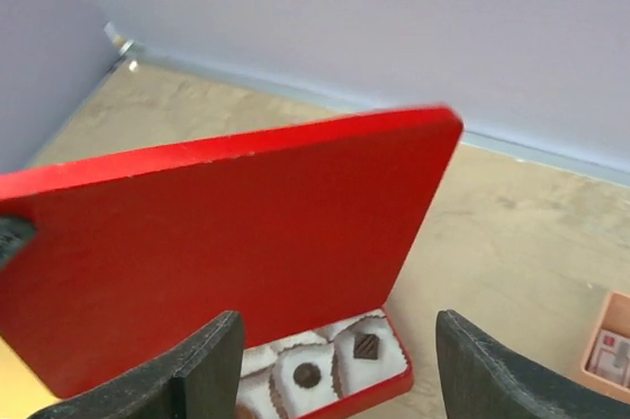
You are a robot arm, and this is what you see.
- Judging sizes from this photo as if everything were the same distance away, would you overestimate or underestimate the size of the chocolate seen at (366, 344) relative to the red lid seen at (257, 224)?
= underestimate
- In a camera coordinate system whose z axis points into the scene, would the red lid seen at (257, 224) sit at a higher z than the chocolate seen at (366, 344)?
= no
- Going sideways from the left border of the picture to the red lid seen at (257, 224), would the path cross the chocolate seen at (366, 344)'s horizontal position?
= no
